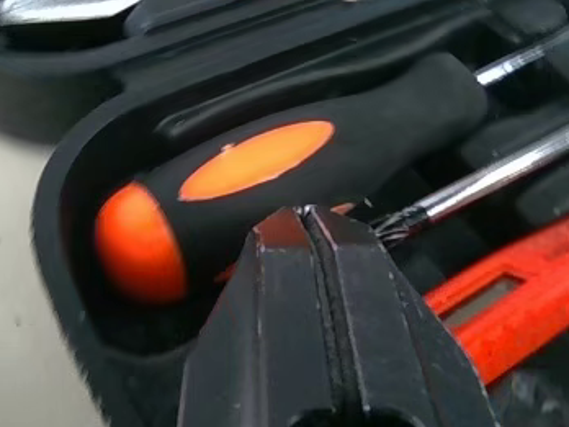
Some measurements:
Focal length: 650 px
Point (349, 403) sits 5.9 centimetres from the camera.
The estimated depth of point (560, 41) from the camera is 15.0 centimetres.
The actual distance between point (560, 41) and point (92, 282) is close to 11.7 centimetres.
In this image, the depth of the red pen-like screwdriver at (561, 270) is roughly 11.1 centimetres.
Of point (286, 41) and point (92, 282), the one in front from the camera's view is point (92, 282).
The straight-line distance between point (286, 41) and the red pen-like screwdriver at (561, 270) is 6.6 centimetres.
